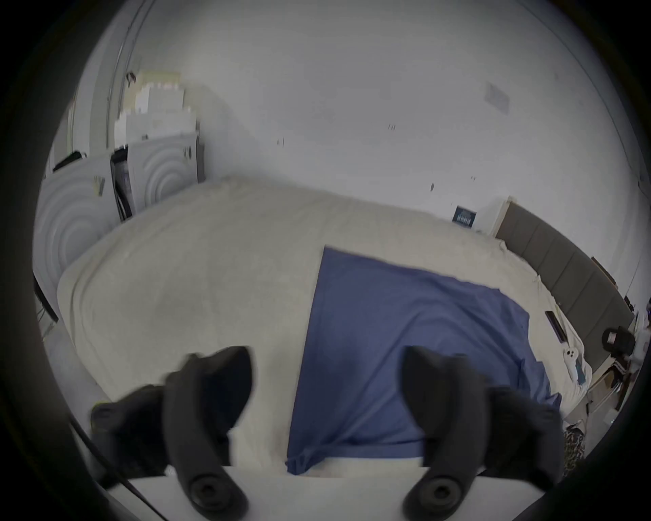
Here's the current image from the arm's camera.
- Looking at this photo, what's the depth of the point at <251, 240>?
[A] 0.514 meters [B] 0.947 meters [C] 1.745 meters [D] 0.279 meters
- A
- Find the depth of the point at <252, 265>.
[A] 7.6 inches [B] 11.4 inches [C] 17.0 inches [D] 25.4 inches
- C
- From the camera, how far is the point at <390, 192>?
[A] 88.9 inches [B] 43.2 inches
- B
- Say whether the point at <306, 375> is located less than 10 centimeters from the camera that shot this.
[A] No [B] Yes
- A
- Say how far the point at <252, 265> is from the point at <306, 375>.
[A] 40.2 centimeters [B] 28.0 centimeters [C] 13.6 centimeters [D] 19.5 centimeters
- B
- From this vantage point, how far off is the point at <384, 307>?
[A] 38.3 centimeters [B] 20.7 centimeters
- A
